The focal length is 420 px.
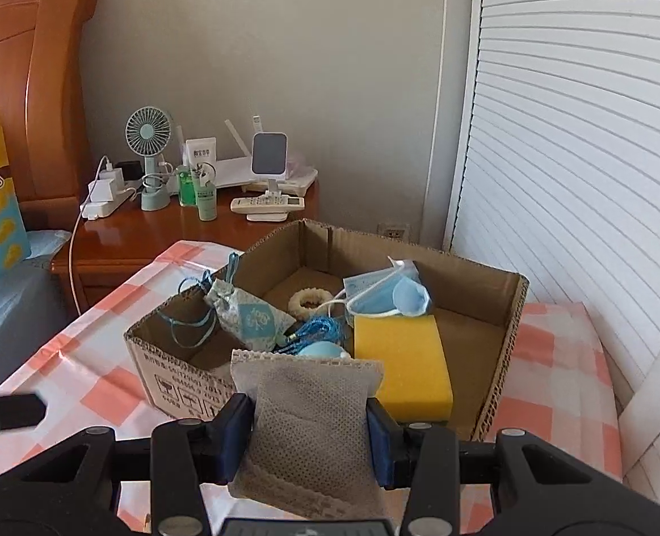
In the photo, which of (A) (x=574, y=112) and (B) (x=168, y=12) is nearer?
(A) (x=574, y=112)

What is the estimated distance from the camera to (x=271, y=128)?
953mm

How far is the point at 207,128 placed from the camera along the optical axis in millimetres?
944

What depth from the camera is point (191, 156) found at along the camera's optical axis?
0.71 m

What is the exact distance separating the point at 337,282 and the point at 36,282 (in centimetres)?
56.4

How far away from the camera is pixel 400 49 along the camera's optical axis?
2.836 feet

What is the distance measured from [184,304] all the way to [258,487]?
0.824 ft

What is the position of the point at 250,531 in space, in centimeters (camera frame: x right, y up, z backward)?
(-1.1, -3.7, -5.1)

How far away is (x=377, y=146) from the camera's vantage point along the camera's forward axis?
0.98m

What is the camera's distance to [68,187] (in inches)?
30.16

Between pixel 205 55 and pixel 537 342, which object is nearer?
pixel 537 342

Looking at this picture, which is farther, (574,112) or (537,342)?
(574,112)

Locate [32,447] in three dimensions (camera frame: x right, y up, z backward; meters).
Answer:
(-0.251, -0.146, -0.268)

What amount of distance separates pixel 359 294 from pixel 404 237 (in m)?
0.76

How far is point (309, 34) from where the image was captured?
0.85 meters

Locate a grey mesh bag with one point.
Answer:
(309, 429)

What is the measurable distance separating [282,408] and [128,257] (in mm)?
623

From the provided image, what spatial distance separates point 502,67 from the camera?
689 mm
